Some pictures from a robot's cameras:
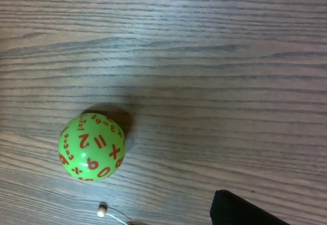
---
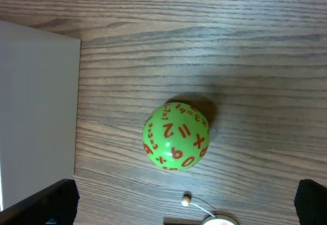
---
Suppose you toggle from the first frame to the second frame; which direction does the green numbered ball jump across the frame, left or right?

right

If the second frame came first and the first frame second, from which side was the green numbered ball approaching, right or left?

right

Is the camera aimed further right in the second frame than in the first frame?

no

